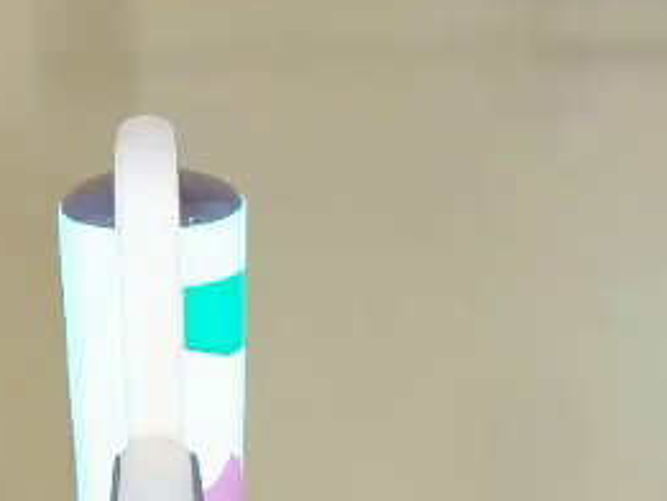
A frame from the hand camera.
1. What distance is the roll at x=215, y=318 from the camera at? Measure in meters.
0.17
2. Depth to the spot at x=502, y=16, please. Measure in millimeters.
464
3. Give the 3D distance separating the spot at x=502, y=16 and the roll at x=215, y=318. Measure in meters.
0.34
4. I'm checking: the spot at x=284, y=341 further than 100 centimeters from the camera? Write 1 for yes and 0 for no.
0
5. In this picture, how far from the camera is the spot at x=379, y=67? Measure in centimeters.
45
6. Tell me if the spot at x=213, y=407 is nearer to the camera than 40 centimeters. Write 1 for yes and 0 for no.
1
